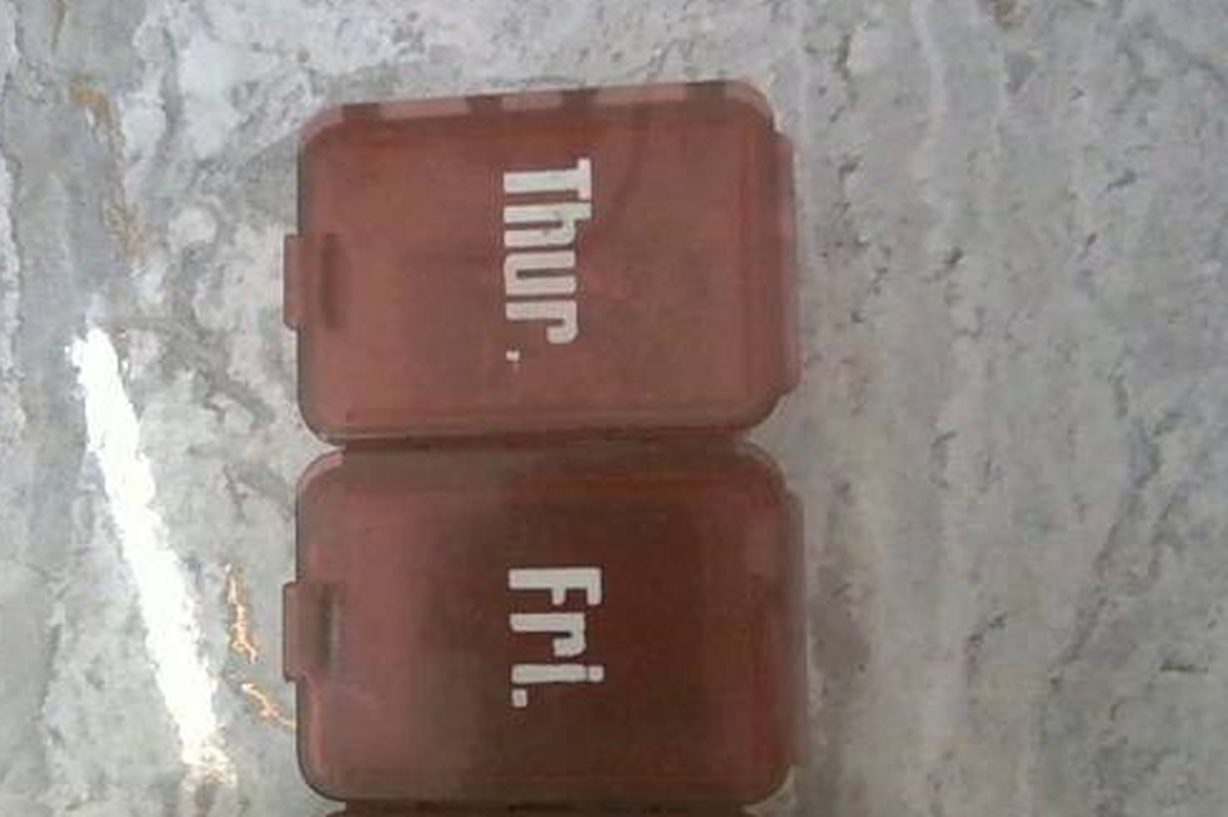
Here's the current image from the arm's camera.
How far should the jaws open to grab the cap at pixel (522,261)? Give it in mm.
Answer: Just about 29mm.
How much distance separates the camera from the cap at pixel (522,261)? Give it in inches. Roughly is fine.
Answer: Its depth is about 3in.
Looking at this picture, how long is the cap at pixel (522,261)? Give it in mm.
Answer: Around 44mm, longest side.
